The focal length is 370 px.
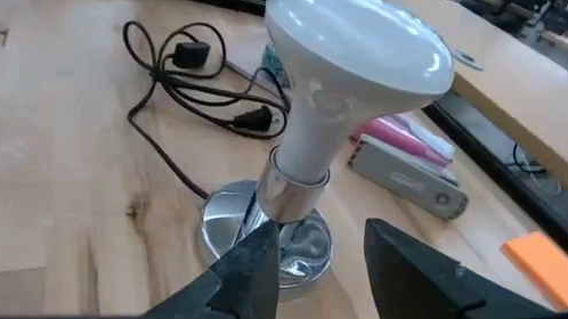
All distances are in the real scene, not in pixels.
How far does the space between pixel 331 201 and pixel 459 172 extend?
218 mm

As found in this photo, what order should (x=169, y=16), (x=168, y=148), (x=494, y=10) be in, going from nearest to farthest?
1. (x=168, y=148)
2. (x=169, y=16)
3. (x=494, y=10)

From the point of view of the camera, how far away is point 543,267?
35.6 centimetres

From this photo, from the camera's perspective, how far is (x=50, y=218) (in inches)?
9.10

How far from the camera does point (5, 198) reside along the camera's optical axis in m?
0.23

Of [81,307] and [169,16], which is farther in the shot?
[169,16]

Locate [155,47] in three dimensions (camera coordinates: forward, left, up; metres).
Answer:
(0.460, 0.155, 0.135)

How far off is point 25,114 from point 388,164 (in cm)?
32.1

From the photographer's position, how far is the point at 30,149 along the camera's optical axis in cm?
27.0

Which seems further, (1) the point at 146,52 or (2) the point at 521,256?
(1) the point at 146,52

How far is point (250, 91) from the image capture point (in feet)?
1.46

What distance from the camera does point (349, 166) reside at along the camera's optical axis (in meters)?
0.39

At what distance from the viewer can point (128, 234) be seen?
0.24 metres

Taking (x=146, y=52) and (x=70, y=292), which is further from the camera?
(x=146, y=52)

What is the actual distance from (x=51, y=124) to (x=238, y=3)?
435 millimetres

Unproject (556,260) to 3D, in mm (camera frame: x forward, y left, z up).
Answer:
(377, -284, -105)

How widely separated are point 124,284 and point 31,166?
0.12m

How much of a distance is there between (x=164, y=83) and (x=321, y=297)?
25.5cm

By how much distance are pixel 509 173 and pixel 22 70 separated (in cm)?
54.6

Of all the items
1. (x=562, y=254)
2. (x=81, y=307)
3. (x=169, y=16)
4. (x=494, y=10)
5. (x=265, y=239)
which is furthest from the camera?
(x=494, y=10)

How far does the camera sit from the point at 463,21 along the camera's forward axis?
1067mm

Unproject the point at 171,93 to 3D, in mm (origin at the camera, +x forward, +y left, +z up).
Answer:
(373, 110, 64)

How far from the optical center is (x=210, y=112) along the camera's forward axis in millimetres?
388
